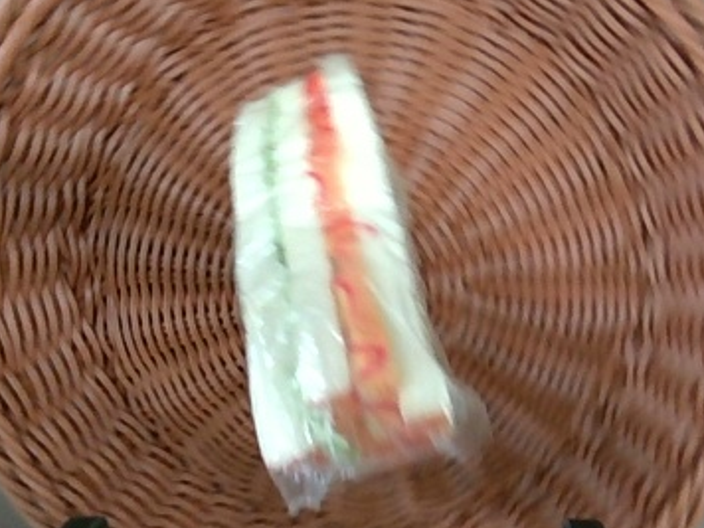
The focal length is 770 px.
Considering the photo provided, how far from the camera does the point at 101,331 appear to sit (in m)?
0.32

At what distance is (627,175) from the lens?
28.2 cm

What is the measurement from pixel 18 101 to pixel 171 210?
6.5 cm

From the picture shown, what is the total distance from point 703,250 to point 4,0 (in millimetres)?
245

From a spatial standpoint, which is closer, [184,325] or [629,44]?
[629,44]

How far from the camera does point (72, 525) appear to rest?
142mm

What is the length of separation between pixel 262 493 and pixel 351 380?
149mm

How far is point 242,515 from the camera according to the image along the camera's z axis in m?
0.32

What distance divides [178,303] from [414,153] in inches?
4.32

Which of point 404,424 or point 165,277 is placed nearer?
point 404,424

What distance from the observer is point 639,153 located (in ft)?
0.90

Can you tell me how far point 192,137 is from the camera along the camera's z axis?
0.976 ft

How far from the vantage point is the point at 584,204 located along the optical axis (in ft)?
0.93

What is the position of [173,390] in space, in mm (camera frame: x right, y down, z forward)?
(-72, 51, 314)

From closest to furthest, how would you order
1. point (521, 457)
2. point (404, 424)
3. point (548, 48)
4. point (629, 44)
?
point (404, 424)
point (629, 44)
point (548, 48)
point (521, 457)

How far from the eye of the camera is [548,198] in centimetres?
28.5

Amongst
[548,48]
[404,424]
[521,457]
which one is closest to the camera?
[404,424]

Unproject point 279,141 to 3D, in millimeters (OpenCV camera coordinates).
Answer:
(-24, -41, 259)

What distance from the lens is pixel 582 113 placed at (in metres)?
0.28

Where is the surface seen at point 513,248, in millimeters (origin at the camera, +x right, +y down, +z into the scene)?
(61, -6, 288)

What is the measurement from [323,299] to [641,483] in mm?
148

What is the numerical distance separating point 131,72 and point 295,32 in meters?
0.06

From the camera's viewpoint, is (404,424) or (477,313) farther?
(477,313)
